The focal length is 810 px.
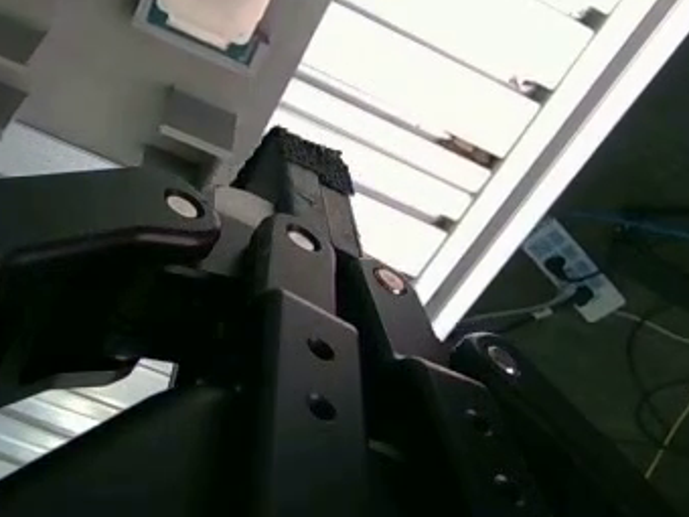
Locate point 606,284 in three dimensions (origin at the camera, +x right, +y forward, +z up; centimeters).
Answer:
(45.0, 145.9, -4.4)

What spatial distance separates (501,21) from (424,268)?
0.136 meters

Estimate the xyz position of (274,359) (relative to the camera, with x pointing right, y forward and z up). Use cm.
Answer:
(-0.8, 8.9, -1.1)

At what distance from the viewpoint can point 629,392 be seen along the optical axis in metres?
1.647

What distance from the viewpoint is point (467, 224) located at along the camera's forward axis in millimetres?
420

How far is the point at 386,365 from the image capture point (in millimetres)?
111

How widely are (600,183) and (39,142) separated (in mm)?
1132

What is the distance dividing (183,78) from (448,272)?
0.572ft

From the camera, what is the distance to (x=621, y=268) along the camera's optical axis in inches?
57.36

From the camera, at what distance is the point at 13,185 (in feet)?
0.317

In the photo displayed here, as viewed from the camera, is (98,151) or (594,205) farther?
(594,205)

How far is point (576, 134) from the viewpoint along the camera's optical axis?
39.4cm

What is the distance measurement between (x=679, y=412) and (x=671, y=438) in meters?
0.074

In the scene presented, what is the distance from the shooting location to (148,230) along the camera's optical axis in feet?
0.342

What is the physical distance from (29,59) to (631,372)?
1.490 metres

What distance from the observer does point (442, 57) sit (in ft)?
1.208

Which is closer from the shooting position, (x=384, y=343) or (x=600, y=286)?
(x=384, y=343)

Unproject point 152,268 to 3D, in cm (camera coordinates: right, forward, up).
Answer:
(-2.6, 10.7, -0.1)

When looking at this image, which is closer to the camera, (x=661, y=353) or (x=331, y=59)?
(x=331, y=59)

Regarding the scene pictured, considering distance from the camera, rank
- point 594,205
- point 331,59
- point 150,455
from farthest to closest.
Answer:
point 594,205 > point 331,59 > point 150,455

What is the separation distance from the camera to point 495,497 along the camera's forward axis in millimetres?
88

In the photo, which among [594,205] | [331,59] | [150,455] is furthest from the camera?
[594,205]

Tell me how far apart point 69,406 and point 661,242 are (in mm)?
1171
